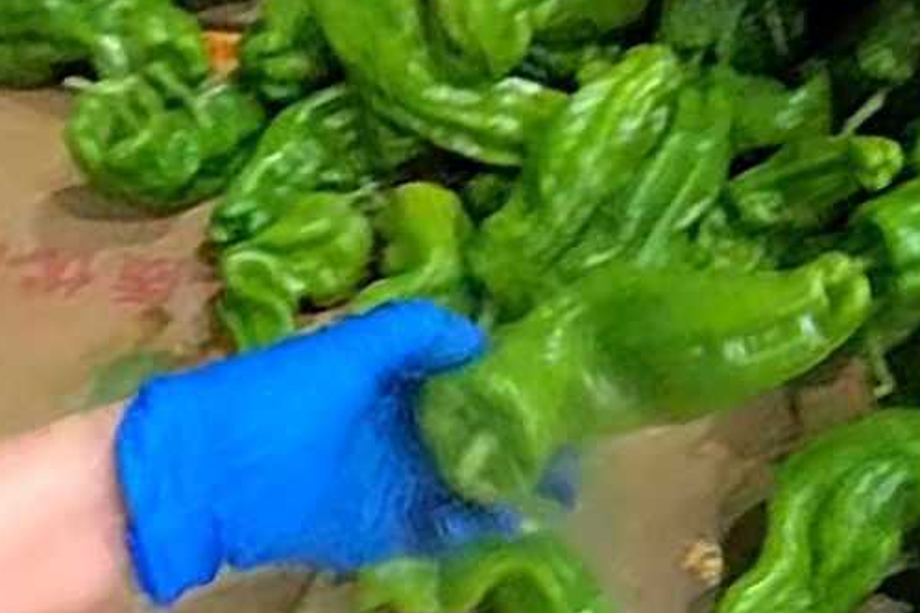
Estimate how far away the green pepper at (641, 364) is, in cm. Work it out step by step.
Endpoints: (437, 469), (859, 259)
Real span ≈ 15.1 cm
Span in the image = √((859 − 437)² + (469 − 259)²) = 471 px
Focal length ≈ 1360 px
Distance from the camera = focal length × real span / span in the image = 1360 × 15.1 / 471 = 43.6 cm
